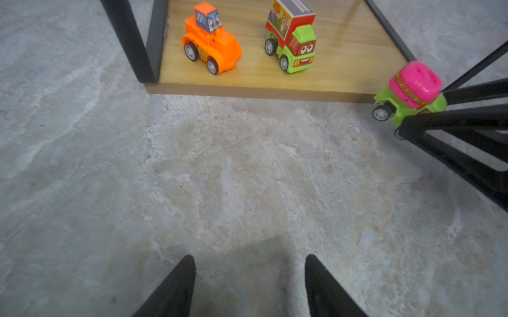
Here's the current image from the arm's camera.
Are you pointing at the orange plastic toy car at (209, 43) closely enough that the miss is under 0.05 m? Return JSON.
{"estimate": false}
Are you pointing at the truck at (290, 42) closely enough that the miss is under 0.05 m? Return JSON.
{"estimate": false}
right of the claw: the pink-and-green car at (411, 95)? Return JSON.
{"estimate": true}
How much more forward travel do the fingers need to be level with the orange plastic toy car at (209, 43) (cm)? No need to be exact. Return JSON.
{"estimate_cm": 10}
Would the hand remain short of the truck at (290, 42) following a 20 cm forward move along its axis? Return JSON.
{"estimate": false}
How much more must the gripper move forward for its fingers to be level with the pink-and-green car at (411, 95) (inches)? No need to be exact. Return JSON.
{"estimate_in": 3}
